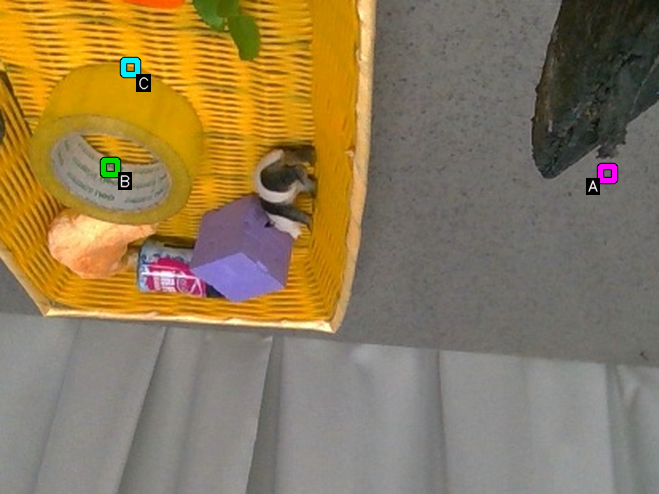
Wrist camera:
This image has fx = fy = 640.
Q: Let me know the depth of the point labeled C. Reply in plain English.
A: It's roughly 42.9 centimeters from the lens.
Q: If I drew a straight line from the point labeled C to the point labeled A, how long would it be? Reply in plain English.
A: roughly 36.1 centimeters
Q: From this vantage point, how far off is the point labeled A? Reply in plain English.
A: Close to 49.5 centimeters.
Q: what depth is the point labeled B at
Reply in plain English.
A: Close to 49.3 centimeters.
